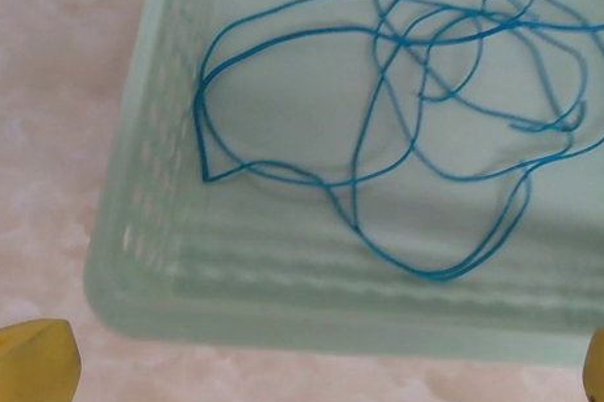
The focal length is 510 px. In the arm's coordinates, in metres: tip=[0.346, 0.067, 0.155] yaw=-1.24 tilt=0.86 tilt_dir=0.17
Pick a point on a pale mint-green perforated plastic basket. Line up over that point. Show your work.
Pale mint-green perforated plastic basket: pixel (143, 239)
Going straight down, the gripper lands at: (293, 358)
Gap right in the picture ~ -0.051 m
Gap up in the picture ~ 0.040 m
Picture right, in the arm's axes = (cos(yaw), sin(yaw)) = (cos(-1.24), sin(-1.24)) = (0.325, -0.946)
Picture up, in the arm's axes = (-sin(yaw), cos(yaw)) = (0.946, 0.325)
Move = gap right * picture right + gap up * picture up = -0.051 * (0.325, -0.946) + 0.040 * (0.946, 0.325) = (0.021, 0.061) m
New position = tip + move = (0.346, 0.067) + (0.021, 0.061) = (0.367, 0.128) m
Length of the move = sqrt(0.021**2 + 0.061**2) = 0.065 m
Lined up already (within 0.02 m)? 0.065 >= 0.02, so no
